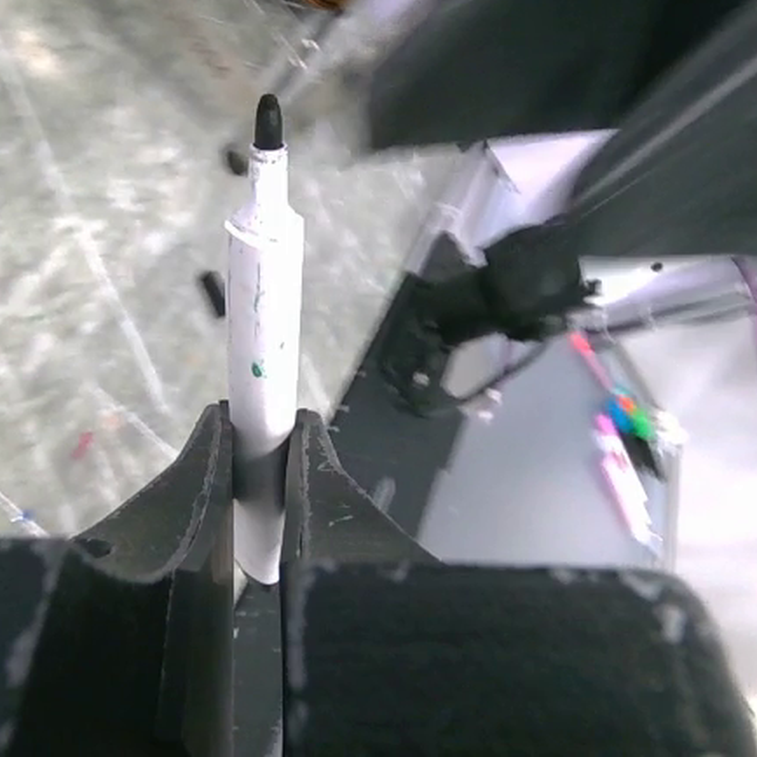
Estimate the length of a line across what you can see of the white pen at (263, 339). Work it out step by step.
Physical size ≈ 1.2 cm
Edges: (229, 339), (299, 339)
Size in the image = 299 − 229 = 70 px
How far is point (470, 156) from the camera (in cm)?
77.5
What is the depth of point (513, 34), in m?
0.130
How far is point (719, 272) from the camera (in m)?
0.773
